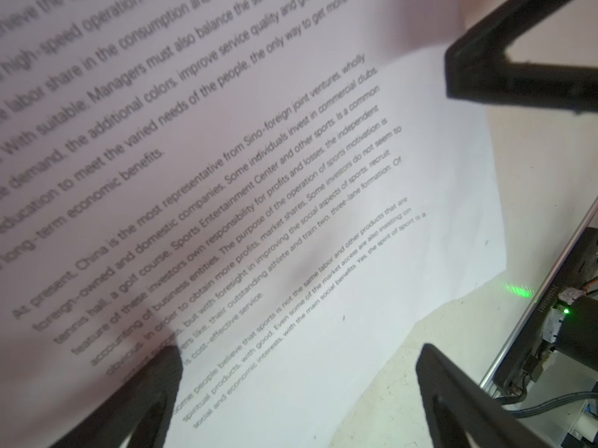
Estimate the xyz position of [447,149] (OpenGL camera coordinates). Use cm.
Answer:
(8.0, 3.8, -13.6)

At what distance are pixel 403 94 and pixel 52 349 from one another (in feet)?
0.52

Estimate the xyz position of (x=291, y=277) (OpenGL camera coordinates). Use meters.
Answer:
(-0.003, -0.022, -0.114)

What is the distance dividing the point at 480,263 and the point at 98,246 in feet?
0.74

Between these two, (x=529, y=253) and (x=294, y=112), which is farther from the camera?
(x=529, y=253)

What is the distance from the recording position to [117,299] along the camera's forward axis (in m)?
0.08

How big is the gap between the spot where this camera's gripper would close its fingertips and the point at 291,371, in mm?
39

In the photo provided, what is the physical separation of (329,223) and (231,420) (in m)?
0.10

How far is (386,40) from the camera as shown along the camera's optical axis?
0.341 feet

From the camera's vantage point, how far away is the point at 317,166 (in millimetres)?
105

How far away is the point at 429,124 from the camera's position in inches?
4.96

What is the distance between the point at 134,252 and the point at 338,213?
0.08m

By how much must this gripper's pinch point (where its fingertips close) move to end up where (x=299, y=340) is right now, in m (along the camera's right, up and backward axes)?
(0.003, -0.005, -0.031)

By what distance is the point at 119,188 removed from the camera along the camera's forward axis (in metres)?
0.08

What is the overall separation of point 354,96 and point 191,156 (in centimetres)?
6.9

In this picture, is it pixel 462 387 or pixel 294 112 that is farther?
pixel 294 112

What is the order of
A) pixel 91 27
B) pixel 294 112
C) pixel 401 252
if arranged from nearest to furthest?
pixel 91 27, pixel 294 112, pixel 401 252

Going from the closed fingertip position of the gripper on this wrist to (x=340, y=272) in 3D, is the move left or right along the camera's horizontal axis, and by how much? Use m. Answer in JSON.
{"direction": "right", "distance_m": 0.023}

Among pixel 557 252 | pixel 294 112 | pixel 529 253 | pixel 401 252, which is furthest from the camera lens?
pixel 557 252

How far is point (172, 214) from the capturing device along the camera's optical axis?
84 millimetres

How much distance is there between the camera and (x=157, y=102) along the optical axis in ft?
0.24

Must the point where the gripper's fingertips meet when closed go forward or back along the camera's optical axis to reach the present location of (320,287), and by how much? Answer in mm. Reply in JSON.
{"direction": "forward", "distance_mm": 28}

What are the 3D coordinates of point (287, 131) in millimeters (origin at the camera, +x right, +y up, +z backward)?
(-4, 33, -95)

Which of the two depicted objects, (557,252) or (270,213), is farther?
(557,252)

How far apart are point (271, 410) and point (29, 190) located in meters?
0.13

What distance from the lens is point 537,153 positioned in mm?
190

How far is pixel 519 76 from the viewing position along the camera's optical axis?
0.08 metres
